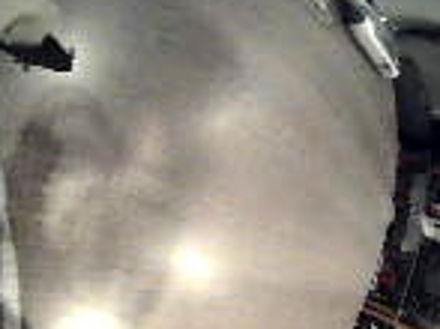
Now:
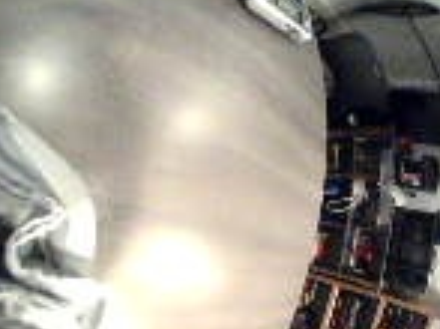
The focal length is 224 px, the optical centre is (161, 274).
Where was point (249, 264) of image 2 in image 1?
[321, 323]
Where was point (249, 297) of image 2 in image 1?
out of view
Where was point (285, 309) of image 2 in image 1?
out of view
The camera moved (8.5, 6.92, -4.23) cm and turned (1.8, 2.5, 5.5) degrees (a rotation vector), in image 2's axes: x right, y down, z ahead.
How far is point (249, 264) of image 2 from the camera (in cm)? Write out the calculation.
In image 1: (321, 323)
Lens distortion: too large to triangulate
Estimated depth ≈ 31.2 cm
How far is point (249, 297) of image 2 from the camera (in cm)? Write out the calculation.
In image 1: out of view, so can't triangulate
Estimated depth ≈ 33.1 cm
